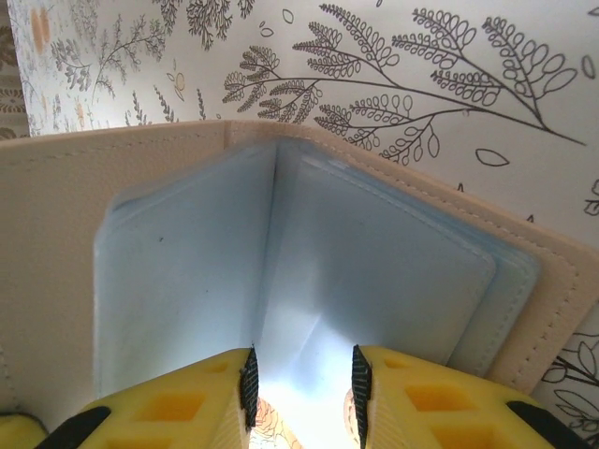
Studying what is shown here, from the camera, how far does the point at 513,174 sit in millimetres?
70

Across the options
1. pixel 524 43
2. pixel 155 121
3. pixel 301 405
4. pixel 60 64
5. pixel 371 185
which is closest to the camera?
pixel 524 43

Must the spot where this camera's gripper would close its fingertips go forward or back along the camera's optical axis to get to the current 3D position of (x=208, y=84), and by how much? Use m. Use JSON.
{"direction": "forward", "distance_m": 0.049}

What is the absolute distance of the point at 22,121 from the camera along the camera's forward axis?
51.9cm

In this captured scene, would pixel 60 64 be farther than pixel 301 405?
Yes

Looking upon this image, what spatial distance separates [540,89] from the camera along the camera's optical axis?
0.064 m

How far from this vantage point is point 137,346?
3.46 inches

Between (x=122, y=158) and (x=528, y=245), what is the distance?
0.260 feet

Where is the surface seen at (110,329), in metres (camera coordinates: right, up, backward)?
(-0.042, -0.023, -0.079)

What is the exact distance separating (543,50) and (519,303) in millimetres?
46

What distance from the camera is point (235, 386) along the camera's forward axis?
70 millimetres

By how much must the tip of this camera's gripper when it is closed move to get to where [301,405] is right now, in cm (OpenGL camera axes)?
(-0.1, -2.8, -3.4)

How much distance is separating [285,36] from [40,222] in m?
0.082

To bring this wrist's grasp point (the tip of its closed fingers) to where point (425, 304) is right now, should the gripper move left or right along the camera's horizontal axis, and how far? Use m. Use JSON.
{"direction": "right", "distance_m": 0.026}

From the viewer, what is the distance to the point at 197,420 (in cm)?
5.9

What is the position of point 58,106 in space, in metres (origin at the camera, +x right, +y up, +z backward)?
(-0.223, 0.108, -0.331)

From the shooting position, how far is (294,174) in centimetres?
10.3

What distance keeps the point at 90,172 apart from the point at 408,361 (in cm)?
7.3

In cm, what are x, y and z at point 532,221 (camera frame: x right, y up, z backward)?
(4.4, 0.1, -6.9)

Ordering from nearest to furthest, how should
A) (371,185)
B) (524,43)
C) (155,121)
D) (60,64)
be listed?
(524,43)
(371,185)
(155,121)
(60,64)

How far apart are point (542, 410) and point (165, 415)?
0.219 feet

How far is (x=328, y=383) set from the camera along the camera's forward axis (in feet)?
0.371

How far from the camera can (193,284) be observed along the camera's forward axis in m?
0.097

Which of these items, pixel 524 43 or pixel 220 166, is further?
pixel 220 166

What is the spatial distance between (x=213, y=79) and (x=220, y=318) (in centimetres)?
8.8

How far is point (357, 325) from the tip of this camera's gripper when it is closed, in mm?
16

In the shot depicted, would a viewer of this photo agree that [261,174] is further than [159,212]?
Yes
